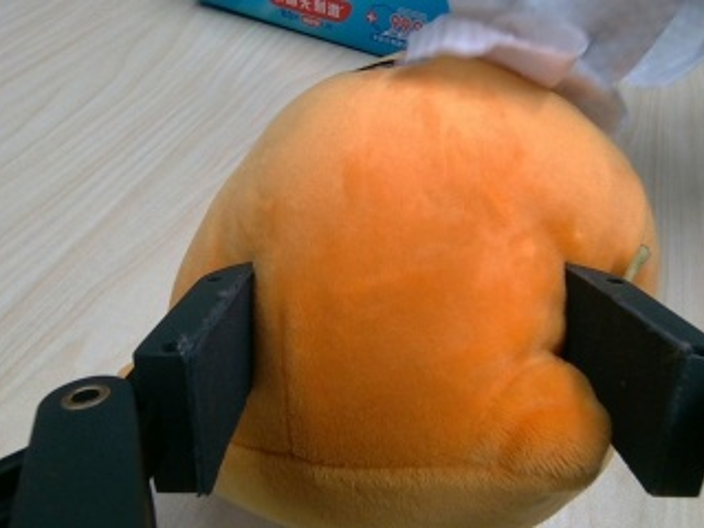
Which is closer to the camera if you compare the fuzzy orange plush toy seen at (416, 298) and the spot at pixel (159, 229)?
the fuzzy orange plush toy seen at (416, 298)

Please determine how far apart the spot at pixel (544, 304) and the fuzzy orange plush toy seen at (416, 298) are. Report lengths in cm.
about 2.4 cm

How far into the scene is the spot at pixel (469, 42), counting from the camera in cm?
about 9.6 cm

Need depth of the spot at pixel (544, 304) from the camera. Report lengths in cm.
about 8.5 cm

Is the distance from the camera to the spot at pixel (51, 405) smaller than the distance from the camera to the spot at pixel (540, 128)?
yes

